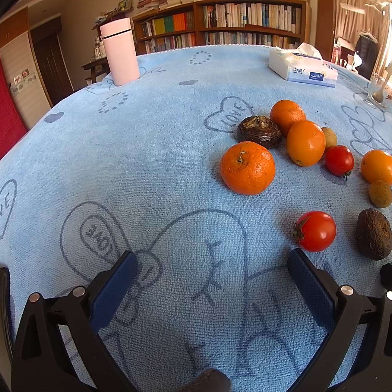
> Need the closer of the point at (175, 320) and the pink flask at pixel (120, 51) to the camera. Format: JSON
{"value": "point at (175, 320)"}
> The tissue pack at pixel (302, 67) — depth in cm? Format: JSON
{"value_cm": 22.9}
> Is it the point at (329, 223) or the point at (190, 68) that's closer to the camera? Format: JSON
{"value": "point at (329, 223)"}
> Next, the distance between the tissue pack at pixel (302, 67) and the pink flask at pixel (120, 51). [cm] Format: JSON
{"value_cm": 35.0}
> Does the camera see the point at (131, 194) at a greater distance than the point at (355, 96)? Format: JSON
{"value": false}
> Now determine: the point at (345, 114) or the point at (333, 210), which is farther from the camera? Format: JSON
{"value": "point at (345, 114)"}
